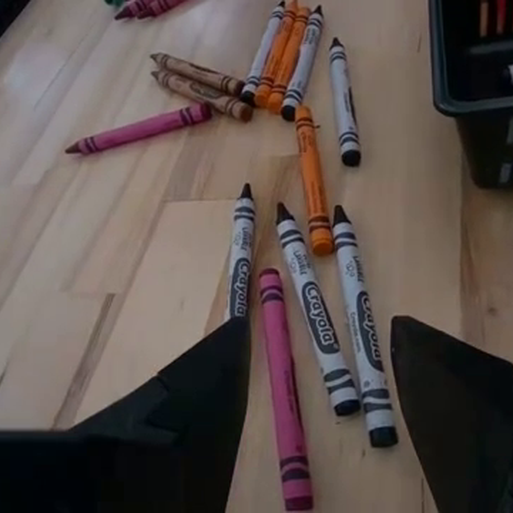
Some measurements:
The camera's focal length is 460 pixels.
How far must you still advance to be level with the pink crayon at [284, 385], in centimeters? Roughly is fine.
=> about 3 cm
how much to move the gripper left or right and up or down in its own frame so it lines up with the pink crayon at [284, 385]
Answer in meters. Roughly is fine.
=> left 0.01 m, then down 0.04 m
